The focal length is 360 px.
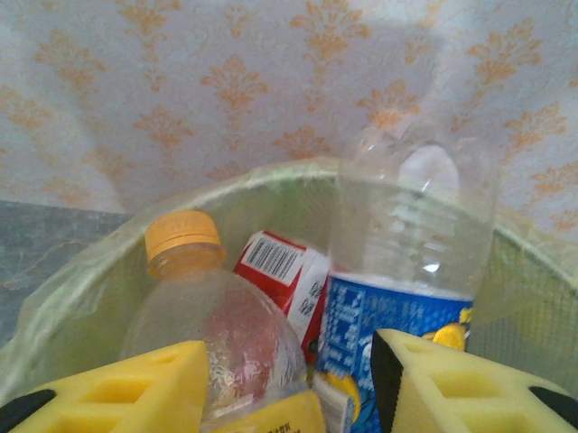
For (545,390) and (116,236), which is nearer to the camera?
(545,390)

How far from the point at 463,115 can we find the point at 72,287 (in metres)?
0.34

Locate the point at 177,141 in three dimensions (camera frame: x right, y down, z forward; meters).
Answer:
(-0.112, -0.080, 0.372)

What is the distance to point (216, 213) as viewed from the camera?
0.573 feet

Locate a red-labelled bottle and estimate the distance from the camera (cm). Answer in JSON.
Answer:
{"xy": [287, 271], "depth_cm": 16.9}

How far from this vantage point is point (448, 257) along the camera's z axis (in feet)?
0.40

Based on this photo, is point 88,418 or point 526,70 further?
point 526,70

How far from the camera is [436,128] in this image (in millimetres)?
342

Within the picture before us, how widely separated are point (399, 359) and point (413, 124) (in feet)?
1.01

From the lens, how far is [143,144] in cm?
37.8

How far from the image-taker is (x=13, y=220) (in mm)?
456

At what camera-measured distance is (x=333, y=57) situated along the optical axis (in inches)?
11.38

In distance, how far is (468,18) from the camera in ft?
0.85

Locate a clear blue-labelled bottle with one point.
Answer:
[407, 280]

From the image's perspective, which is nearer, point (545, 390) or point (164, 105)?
point (545, 390)

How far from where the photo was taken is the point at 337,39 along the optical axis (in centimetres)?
27.7

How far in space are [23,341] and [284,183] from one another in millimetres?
127

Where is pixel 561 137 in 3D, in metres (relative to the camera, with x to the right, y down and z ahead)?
(0.269, -0.078, 0.342)

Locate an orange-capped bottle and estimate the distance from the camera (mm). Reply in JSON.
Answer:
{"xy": [204, 307], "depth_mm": 123}

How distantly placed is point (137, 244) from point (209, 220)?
3.1cm
